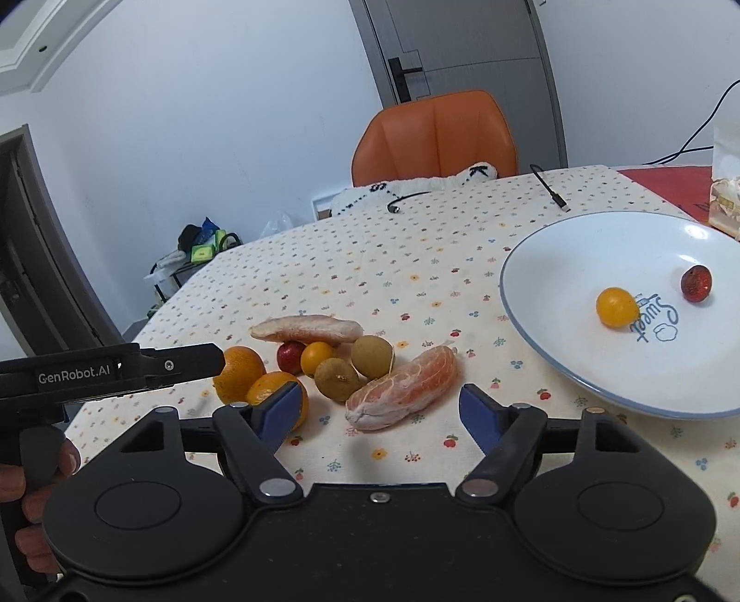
Pushing the yellow fruit at (618, 310) over toward the red fruit at (289, 352): right or left, camera view?
A. left
B. right
=> A. left
If you number the objects in this photo along a horizontal line so that the red fruit at (289, 352) gets a larger number than the peeled pomelo segment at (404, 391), do you start counting from the right or left?
A. left
B. right
=> B. right
If a gripper meant to grasp the rightmost of the yellow fruit at (618, 310) or the peeled pomelo segment in the image slipped onto the other one, which did it end up grasping?
A. the peeled pomelo segment
B. the yellow fruit
=> A. the peeled pomelo segment
